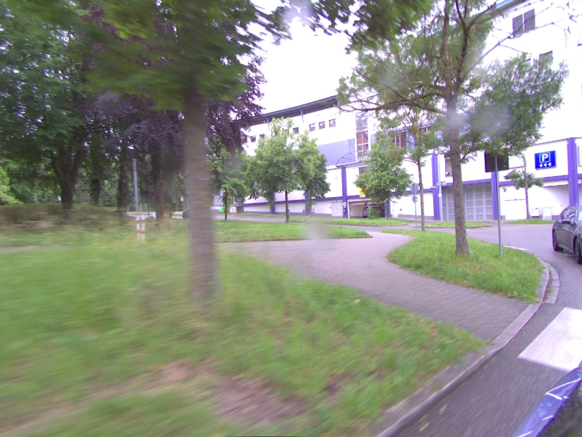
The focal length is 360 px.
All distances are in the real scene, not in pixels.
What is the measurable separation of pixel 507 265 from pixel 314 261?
436cm

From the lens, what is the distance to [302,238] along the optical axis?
15754 mm

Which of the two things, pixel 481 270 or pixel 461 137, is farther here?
pixel 461 137

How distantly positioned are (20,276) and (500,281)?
7.97 metres

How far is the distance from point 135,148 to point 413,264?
1281 centimetres

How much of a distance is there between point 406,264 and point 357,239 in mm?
5979

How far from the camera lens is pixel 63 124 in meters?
14.6

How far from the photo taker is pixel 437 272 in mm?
8507

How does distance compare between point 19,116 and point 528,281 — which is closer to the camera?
point 528,281

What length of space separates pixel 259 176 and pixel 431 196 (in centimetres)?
2642

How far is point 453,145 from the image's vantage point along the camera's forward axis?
366 inches

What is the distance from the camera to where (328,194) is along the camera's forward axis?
196 ft

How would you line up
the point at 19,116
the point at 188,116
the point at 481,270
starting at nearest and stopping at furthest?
the point at 188,116, the point at 481,270, the point at 19,116

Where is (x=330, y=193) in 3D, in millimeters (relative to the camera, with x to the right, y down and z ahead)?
(6425, -3949, 59341)

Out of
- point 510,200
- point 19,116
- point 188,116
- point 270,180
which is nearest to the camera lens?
point 188,116

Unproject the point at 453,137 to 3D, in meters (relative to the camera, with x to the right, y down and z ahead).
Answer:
(4.06, -1.96, 9.31)

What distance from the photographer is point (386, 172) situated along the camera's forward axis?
4312 centimetres

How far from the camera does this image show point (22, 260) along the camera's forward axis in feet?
15.3

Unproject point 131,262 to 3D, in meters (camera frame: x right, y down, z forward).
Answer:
(-2.09, 0.55, 4.60)

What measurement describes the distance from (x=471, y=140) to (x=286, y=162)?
77.6ft

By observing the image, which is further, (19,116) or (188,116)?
(19,116)

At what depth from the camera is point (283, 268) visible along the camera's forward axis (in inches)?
313

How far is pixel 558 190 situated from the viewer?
38.8 m
